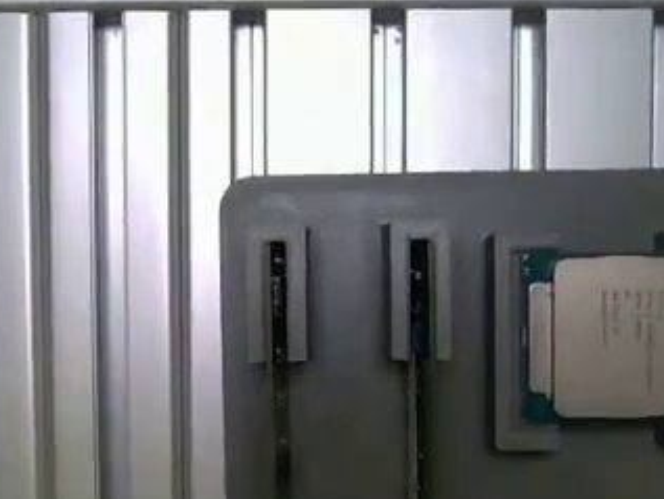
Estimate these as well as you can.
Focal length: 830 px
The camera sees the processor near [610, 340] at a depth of 21.5 cm.
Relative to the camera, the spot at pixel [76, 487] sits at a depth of 22.6 cm.
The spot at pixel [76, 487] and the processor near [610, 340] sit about 15.1 cm from each other.
